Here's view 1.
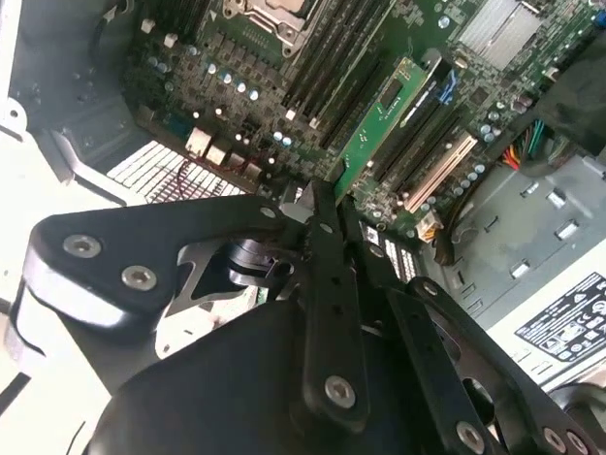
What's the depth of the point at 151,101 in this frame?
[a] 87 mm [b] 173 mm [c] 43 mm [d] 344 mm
d
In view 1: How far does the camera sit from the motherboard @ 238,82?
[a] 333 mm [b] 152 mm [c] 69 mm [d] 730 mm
a
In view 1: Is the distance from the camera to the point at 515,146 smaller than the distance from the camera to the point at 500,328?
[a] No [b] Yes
a
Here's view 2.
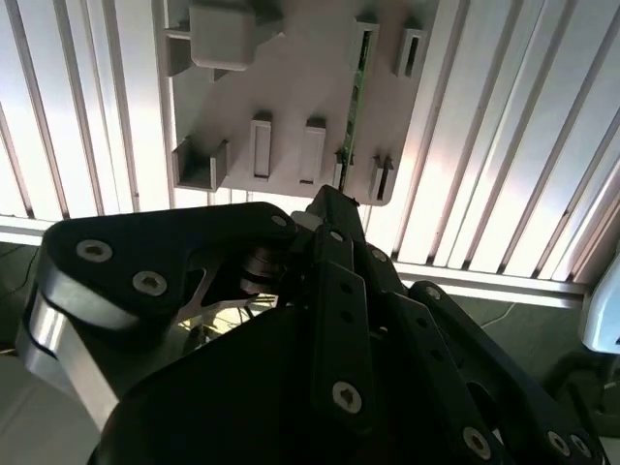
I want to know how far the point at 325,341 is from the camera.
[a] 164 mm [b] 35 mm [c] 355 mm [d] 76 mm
d
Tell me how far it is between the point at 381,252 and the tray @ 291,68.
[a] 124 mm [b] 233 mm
b
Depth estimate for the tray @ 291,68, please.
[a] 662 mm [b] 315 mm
b
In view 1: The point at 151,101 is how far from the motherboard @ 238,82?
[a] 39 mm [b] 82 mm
b
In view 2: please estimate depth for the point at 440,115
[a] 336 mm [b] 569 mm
a
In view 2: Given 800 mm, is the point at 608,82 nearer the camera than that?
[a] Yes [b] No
a
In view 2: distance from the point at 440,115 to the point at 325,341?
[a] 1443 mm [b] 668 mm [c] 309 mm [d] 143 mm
c
